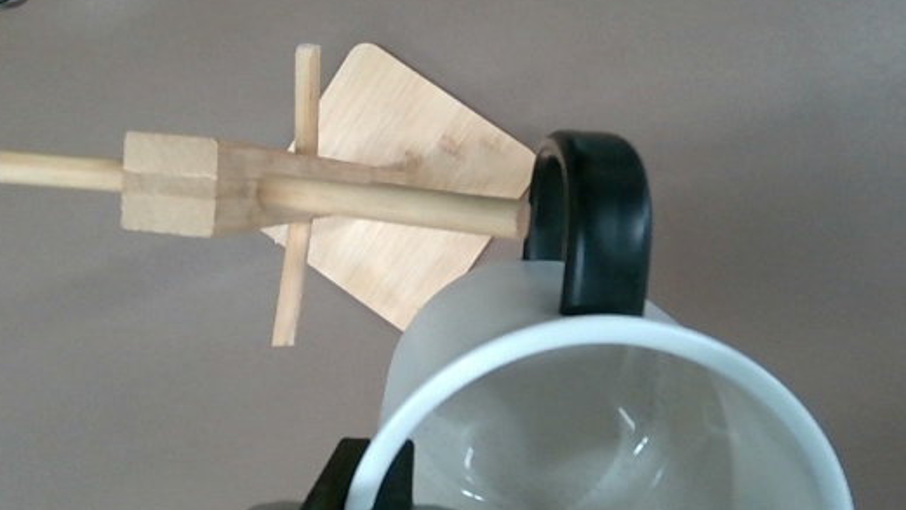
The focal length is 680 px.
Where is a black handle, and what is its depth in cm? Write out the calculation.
Position in the image: (588, 194)
Edges: (583, 313), (594, 132)
Apparent size = √((594 - 583)² + (313 - 132)²) = 181 px
Actual size ≈ 3.6 cm
Depth = focal length · actual size / apparent size = 680 · 3.6 / 181 = 13.5 cm
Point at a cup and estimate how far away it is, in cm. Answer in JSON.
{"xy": [592, 422], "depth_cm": 20.1}
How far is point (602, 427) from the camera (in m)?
0.201
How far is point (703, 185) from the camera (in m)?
0.472
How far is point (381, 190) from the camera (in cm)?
18.8
